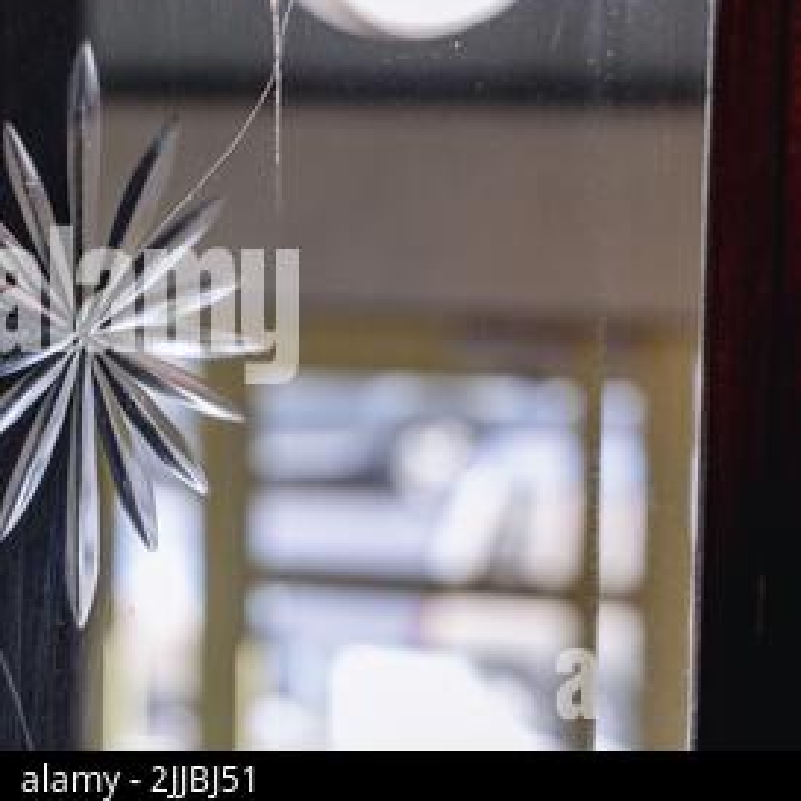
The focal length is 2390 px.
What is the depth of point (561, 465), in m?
0.41
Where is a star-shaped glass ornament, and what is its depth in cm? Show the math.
Location: (89, 333)
Edges: (83, 620), (89, 45)
Size in pixels = √((89 − 83)² + (620 − 45)²) = 575 px
Physical size ≈ 10.0 cm
Distance from the camera = focal length × physical size / size in pixels = 2390 × 10.0 / 575 = 41.6 cm
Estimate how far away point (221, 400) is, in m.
0.41
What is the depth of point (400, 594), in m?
0.43
